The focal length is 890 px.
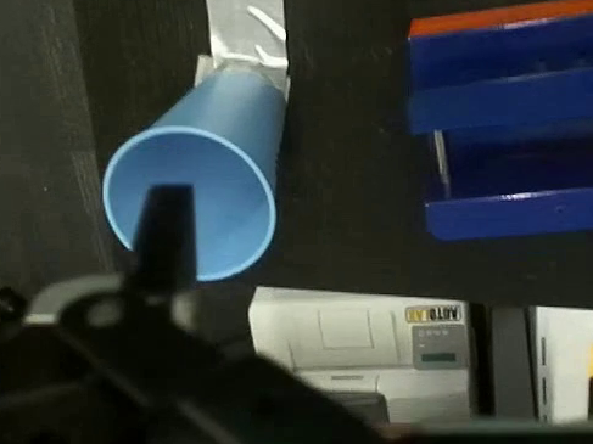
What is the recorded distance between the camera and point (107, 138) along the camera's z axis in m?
0.62

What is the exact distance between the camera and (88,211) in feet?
5.52

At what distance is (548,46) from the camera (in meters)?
0.50

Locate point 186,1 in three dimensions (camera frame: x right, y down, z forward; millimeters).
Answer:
(-69, -139, 558)

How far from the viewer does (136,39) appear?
0.58 metres

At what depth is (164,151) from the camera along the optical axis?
0.50m

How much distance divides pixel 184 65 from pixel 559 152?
0.798 ft

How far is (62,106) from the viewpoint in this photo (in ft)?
5.22

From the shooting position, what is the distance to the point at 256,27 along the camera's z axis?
21.81 inches

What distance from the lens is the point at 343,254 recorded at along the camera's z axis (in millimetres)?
620

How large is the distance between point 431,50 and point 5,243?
1.41 metres

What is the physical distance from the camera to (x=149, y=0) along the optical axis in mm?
563

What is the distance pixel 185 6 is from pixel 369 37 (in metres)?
0.12

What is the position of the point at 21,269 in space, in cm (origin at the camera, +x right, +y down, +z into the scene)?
(-54.6, 9.3, 177.7)

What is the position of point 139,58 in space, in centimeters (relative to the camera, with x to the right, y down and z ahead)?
(-10.4, -10.8, 58.5)
